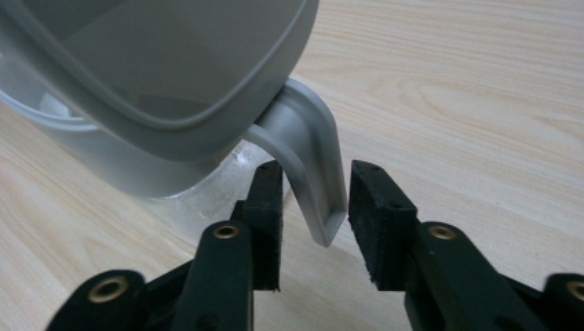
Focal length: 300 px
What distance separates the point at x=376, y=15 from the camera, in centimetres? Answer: Approx. 25.9cm.
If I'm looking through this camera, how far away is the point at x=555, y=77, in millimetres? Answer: Approx. 189mm.
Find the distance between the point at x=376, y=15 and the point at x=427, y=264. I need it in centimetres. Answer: Approx. 25.1cm.
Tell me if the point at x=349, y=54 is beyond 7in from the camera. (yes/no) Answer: Yes.
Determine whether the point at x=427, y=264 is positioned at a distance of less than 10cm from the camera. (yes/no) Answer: Yes.
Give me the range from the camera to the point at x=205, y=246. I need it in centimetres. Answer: Approx. 6.5cm.
